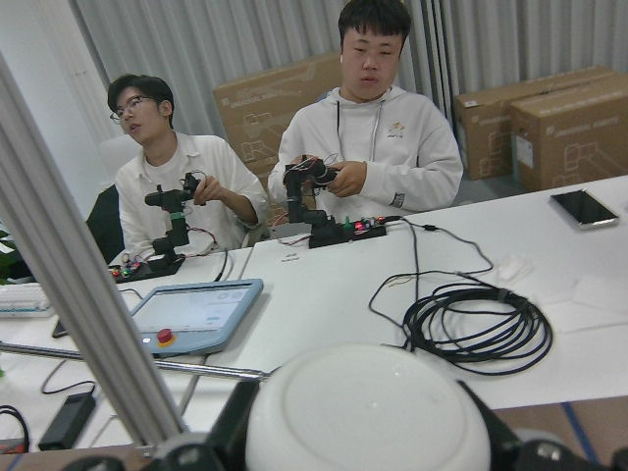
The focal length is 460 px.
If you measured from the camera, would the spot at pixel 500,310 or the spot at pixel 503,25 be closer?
The spot at pixel 500,310.
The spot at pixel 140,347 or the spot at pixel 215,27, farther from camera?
The spot at pixel 215,27.
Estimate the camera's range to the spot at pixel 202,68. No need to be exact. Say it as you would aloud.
Three thousand one hundred eighty-six millimetres.
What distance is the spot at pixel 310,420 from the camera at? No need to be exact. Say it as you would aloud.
One hundred fourteen millimetres.
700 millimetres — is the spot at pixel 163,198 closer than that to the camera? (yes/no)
No.
